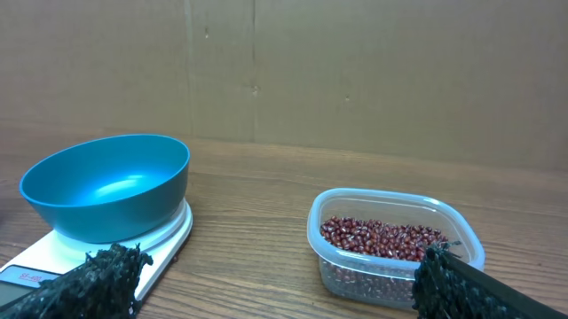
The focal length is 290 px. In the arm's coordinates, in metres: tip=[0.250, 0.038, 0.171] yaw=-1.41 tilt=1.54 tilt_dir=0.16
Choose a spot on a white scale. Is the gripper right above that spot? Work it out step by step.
White scale: pixel (164, 235)
Going straight down, the gripper lands: below the image
Offset right in the image ≈ -0.127 m
Offset up in the image ≈ 0.178 m
Image right, in the arm's axes = (cos(yaw), sin(yaw)) = (cos(-1.41), sin(-1.41)) = (0.160, -0.987)
Image up, in the arm's axes = (-sin(yaw), cos(yaw)) = (0.987, 0.160)
Move = offset right × image right + offset up × image up = -0.127 × (0.160, -0.987) + 0.178 × (0.987, 0.160) = (0.155, 0.154) m
New position = tip + move = (0.250, 0.038) + (0.155, 0.154) = (0.405, 0.192) m
Length of the move = √(0.155² + 0.154²) = 0.218 m
Lined up (within 0.02 m)? 0.218 ≥ 0.02, so no
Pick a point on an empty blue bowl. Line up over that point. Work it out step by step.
Empty blue bowl: pixel (109, 184)
Going straight down, the gripper lands: below the image
Offset right in the image ≈ -0.228 m
Offset up in the image ≈ 0.255 m
Image right, in the arm's axes = (cos(yaw), sin(yaw)) = (cos(-1.41), sin(-1.41)) = (0.160, -0.987)
Image up, in the arm's axes = (-sin(yaw), cos(yaw)) = (0.987, 0.160)
Move = offset right × image right + offset up × image up = -0.228 × (0.160, -0.987) + 0.255 × (0.987, 0.160) = (0.215, 0.266) m
New position = tip + move = (0.250, 0.038) + (0.215, 0.266) = (0.465, 0.304) m
Length of the move = √(0.215² + 0.266²) = 0.342 m
Lined up before moving (within 0.02 m)? 0.342 ≥ 0.02, so no
